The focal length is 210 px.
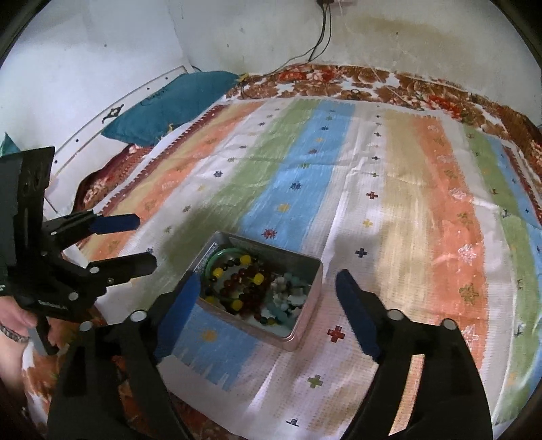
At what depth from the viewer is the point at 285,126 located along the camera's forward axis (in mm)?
544

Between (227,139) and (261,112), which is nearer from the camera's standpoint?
(227,139)

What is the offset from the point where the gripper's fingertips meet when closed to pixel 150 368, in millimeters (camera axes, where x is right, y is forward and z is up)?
(-38, -85, -8)

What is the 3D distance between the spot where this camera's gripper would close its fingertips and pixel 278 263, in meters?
0.123

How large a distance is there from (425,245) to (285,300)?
22.3 cm

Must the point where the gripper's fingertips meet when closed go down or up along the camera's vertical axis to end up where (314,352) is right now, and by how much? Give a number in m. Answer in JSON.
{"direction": "down", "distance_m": 0.108}

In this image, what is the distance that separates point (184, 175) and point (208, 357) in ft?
1.383

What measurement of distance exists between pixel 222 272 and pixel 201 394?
0.164m

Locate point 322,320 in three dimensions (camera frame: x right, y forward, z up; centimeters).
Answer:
(6.0, 21.7, -11.5)

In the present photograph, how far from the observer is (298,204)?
353 millimetres

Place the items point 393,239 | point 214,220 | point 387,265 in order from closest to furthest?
point 387,265
point 393,239
point 214,220

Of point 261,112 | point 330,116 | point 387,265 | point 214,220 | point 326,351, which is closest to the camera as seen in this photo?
point 326,351

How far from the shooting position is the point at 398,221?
28.2 cm

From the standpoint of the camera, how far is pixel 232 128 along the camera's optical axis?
0.611m

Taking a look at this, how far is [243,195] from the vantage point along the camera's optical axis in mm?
397

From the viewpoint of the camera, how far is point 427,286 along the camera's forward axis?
0.211m

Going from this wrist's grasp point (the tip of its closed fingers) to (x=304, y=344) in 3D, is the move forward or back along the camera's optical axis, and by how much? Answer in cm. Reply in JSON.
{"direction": "forward", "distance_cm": 7.3}

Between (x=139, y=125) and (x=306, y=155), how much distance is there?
0.755 meters

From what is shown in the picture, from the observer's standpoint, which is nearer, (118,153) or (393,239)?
(393,239)

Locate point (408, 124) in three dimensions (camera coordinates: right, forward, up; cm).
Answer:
(40.2, 46.1, 28.5)

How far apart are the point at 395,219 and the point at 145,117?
95.8cm

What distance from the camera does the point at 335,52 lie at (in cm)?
68.7

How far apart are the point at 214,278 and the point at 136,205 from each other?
36.3cm

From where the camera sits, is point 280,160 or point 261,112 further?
point 261,112

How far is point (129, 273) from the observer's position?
116 millimetres

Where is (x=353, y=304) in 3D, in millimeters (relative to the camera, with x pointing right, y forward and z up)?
(39, 86, -38)

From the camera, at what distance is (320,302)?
23.7 centimetres
